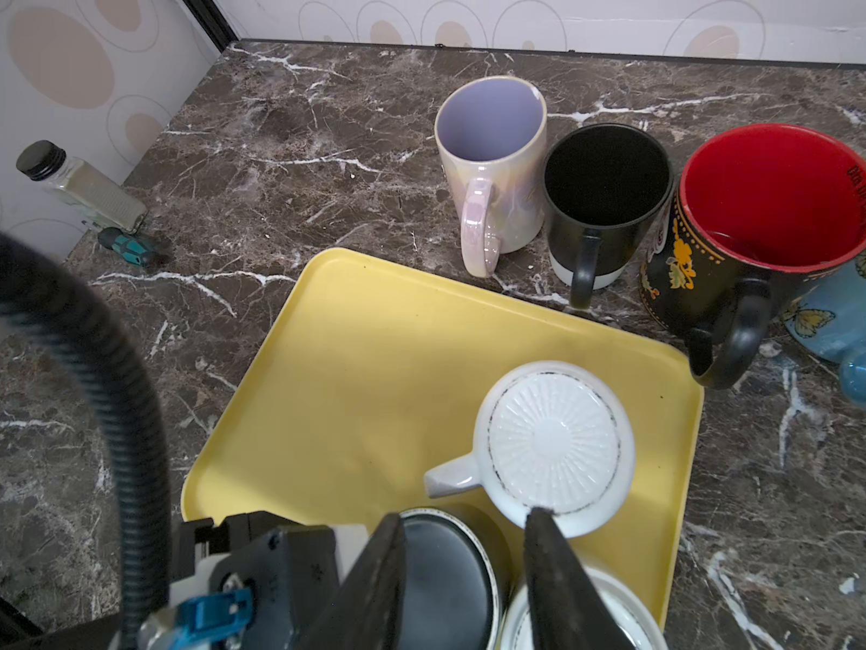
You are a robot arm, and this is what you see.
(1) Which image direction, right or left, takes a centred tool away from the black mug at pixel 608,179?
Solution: left
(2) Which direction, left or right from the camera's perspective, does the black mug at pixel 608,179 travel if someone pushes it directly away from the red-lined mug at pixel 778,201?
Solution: left
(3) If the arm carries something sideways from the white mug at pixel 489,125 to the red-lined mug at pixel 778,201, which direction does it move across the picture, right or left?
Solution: right
